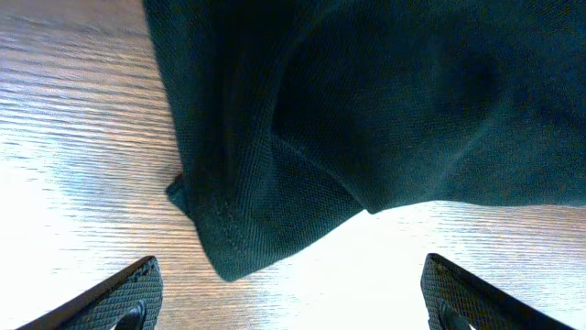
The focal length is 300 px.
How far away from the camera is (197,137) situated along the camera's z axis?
96 millimetres

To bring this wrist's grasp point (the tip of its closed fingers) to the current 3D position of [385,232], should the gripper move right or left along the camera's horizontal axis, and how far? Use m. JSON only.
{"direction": "right", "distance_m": 0.042}

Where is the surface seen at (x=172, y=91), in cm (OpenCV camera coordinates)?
(-3.6, -2.2, 8.7)

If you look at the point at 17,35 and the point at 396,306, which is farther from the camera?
the point at 396,306

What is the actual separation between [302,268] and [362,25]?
10.1 cm

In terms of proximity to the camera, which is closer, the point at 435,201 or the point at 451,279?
the point at 451,279

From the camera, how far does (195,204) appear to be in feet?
0.344

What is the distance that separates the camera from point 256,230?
0.357 feet

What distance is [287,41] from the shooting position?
0.083 m

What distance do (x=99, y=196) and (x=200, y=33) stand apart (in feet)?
0.208

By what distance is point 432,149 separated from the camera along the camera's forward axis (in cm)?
11.1

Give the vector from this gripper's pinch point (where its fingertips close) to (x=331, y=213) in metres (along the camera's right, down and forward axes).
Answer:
(0.016, -0.015, 0.020)

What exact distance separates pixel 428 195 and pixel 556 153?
2.34 inches

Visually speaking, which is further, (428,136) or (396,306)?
(396,306)

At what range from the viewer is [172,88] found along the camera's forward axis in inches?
3.43

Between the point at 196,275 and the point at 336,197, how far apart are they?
0.067m

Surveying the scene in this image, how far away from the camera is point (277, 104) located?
0.317ft

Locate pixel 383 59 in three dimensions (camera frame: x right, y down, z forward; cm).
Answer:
(2.9, -3.4, 9.6)

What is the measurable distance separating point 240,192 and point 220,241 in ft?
0.079

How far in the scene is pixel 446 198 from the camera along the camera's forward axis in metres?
0.131

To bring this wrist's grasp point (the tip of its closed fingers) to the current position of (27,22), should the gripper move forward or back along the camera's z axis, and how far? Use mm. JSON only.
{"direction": "back", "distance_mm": 22}

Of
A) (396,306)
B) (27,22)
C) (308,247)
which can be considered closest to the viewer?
(27,22)

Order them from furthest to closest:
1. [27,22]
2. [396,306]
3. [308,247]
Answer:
[396,306] → [308,247] → [27,22]

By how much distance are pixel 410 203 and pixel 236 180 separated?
7.5 cm

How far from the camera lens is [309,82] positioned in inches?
3.74

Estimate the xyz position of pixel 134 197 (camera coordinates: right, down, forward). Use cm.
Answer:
(-5.5, 1.1, 10.1)

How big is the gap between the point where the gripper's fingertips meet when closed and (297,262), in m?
0.038
